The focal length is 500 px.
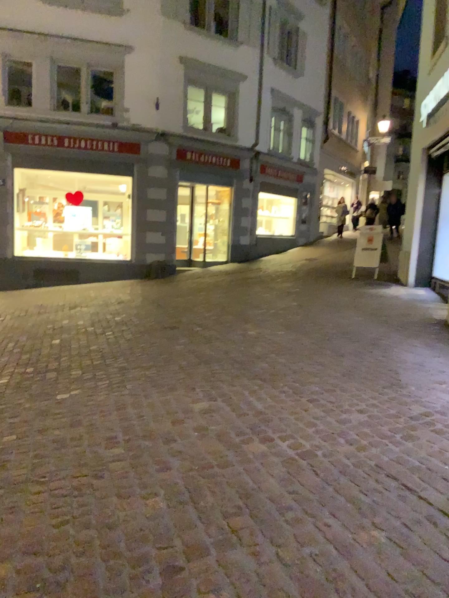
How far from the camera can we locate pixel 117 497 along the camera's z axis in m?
2.39

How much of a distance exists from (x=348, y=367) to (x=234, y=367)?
99cm

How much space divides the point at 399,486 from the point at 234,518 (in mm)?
799

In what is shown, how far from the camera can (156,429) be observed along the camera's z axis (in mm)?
3146

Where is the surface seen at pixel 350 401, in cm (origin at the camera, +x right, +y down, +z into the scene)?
(87, 75, 341)

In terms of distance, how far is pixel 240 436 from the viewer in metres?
2.96

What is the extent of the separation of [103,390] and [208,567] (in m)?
2.35

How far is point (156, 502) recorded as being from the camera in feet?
7.60

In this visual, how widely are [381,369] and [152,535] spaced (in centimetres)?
264

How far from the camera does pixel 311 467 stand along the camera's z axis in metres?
2.53

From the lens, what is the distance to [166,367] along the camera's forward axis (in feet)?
14.8

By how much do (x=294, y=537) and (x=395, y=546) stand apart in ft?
1.25

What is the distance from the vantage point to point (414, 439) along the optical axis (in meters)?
2.79

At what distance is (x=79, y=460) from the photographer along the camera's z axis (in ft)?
9.25

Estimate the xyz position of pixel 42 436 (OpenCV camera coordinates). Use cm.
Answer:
(-116, 93, 318)

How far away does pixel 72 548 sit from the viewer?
79.4 inches

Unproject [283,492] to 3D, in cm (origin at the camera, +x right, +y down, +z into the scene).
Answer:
(28, 94, 231)
